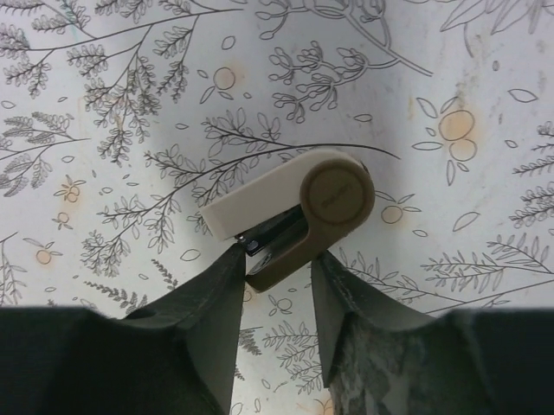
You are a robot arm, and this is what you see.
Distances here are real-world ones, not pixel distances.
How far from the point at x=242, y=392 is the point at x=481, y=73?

7.2 inches

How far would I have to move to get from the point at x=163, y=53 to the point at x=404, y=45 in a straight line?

Approximately 3.8 inches.

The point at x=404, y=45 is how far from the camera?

The depth is 4.9 inches.

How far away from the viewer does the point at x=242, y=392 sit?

7.0 inches or so.

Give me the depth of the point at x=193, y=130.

Depth: 5.8 inches.

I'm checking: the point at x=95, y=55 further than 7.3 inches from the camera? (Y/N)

N.

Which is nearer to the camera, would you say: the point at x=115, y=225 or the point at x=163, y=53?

The point at x=163, y=53 is nearer the lens.

